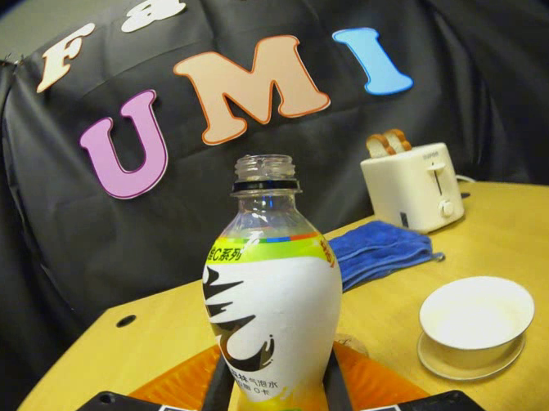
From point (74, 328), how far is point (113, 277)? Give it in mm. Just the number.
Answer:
240
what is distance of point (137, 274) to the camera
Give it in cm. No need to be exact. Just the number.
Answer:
57
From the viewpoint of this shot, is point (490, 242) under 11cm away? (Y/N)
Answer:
N
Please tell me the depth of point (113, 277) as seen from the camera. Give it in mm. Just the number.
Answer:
557
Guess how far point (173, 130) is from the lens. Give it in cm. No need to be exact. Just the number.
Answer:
57
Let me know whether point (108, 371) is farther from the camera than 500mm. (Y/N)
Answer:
N
